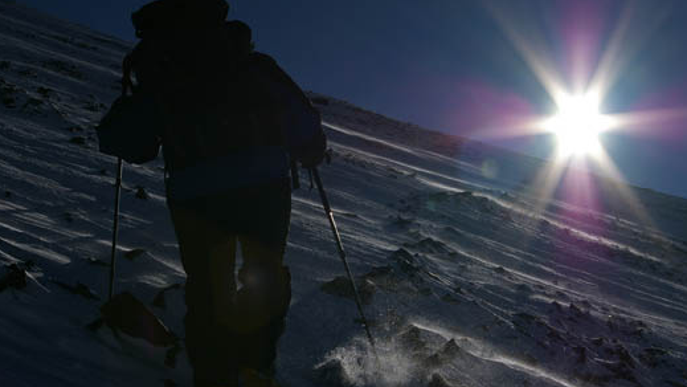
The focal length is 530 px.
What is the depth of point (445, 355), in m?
4.055
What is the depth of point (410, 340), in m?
4.191
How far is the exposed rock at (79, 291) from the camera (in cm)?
365.4
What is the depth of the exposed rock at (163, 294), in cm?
391.2
